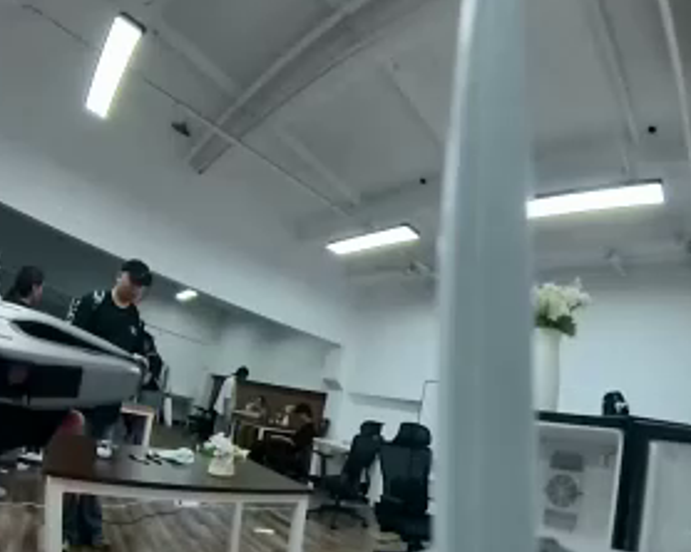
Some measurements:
What depth would a depth sensor at the camera report for pixel (244, 351)? 6.10m
Depth estimate for pixel (418, 297), please. 5.09m
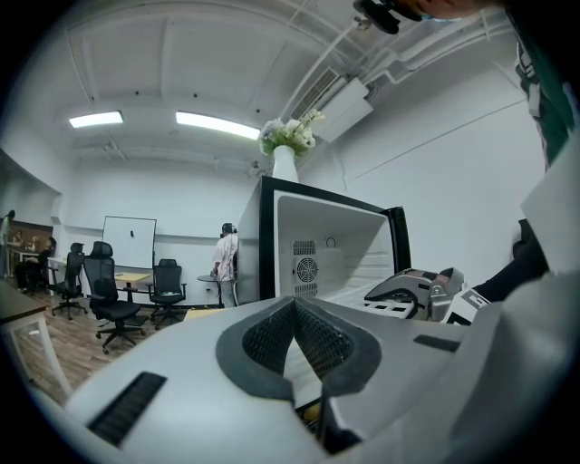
What depth would a depth sensor at the camera report for pixel (227, 204)? 2.78m
Depth estimate for pixel (206, 162), please. 2.56m
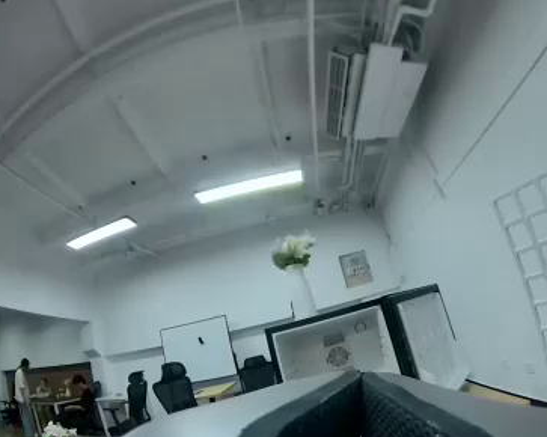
What depth would a depth sensor at the camera report for pixel (479, 103)? 1.21m
Depth estimate for pixel (513, 332), please. 0.98m
